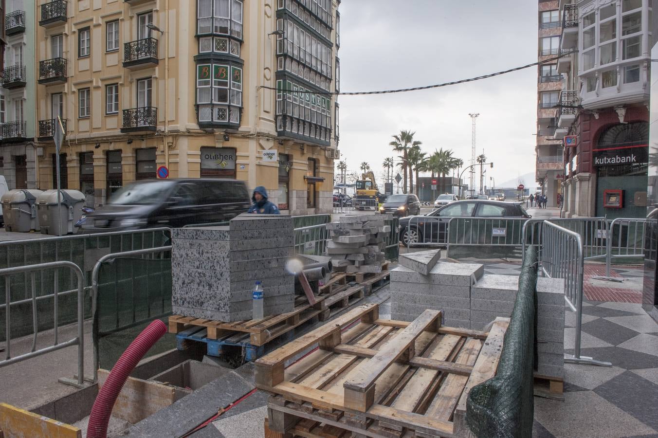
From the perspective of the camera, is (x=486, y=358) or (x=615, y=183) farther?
(x=615, y=183)

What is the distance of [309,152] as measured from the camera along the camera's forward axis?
33938 mm

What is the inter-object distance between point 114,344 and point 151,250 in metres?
1.16

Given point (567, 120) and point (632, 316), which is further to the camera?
point (567, 120)

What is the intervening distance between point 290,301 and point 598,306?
4.86m

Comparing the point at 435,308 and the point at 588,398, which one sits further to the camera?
the point at 435,308

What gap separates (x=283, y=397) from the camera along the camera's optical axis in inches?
111

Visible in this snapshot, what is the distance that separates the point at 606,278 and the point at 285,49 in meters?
25.0

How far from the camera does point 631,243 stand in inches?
424

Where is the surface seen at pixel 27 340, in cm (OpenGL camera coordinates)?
(-317, -128, -487)

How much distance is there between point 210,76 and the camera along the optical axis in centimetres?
2600

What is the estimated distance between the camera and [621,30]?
19.3 metres

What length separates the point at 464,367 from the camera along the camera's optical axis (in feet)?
10.3

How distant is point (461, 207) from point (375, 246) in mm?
6287

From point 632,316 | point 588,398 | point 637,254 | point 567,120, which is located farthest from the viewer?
point 567,120

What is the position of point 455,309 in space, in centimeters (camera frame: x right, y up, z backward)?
(137, -98, -502)

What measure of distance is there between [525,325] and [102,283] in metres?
4.13

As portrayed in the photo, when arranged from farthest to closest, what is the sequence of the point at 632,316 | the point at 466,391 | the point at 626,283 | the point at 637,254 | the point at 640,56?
1. the point at 640,56
2. the point at 637,254
3. the point at 626,283
4. the point at 632,316
5. the point at 466,391

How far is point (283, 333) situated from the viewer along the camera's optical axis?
524 centimetres

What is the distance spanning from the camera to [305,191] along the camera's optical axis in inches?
1297

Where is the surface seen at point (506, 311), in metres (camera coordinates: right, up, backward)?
(1.83, -0.95, -4.79)

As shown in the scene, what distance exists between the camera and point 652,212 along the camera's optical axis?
6184 mm

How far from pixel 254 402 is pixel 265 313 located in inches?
50.1
